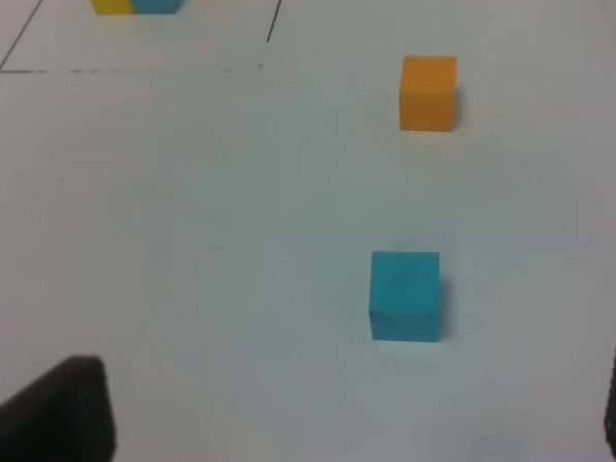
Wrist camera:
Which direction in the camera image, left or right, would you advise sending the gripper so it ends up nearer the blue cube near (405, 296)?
Right
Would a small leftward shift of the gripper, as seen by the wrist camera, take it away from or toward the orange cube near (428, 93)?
Away from
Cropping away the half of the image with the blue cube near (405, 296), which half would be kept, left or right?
Left
